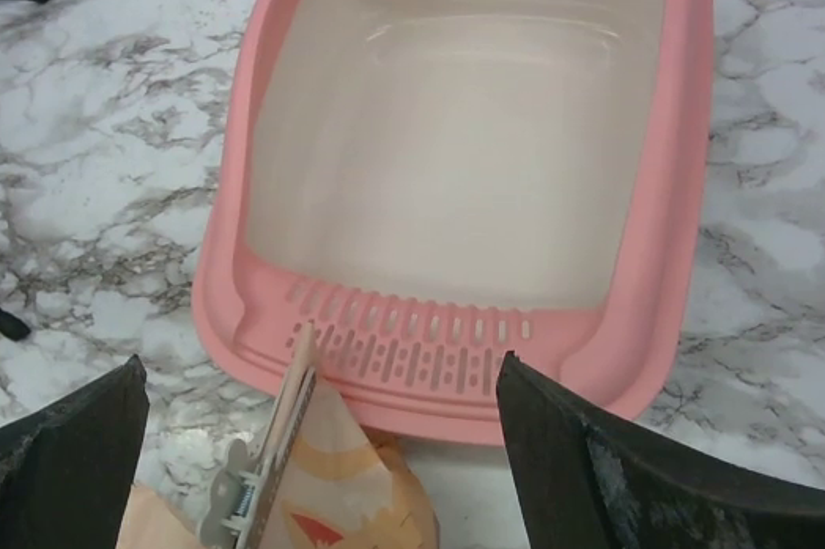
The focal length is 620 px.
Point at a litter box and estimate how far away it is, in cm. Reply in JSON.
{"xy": [462, 183], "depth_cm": 45.6}
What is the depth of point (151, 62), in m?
0.58
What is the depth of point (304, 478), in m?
0.31
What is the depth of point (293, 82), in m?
0.44
